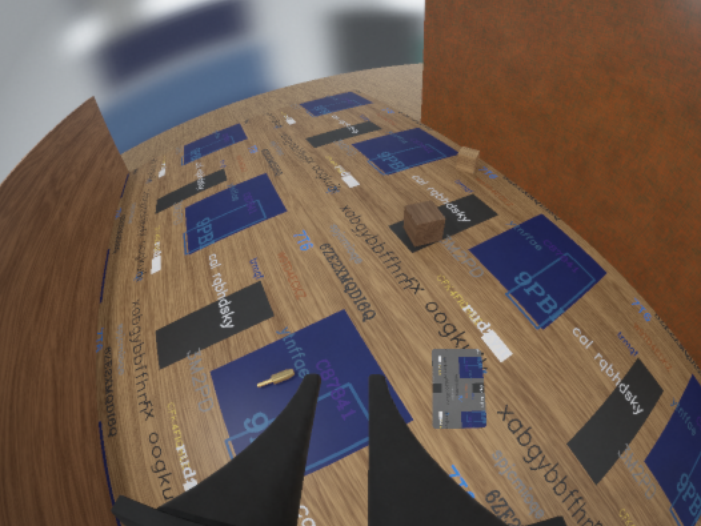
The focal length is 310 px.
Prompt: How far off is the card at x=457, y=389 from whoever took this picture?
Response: Around 27.3 cm

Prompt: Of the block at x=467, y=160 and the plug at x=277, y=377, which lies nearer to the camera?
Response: The plug

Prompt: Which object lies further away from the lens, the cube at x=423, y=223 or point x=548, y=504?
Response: The cube at x=423, y=223

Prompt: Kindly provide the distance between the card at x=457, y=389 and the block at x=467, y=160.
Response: Around 40.1 cm

